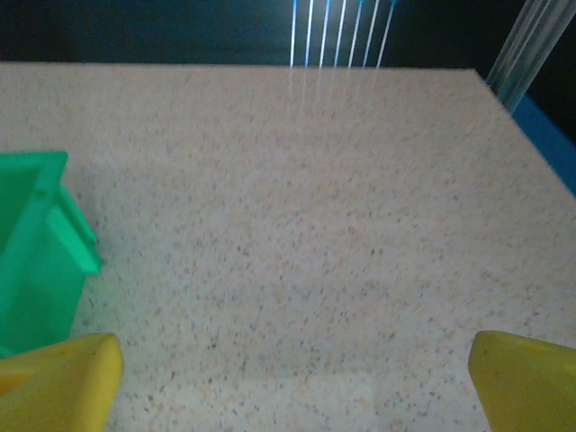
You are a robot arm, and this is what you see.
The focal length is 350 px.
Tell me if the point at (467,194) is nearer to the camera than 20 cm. No
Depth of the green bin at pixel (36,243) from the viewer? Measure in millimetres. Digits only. 166
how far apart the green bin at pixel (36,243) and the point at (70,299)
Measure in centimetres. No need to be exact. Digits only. 6
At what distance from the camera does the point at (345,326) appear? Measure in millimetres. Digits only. 228
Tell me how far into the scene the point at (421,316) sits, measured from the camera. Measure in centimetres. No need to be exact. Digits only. 23
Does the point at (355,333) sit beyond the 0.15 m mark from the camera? Yes
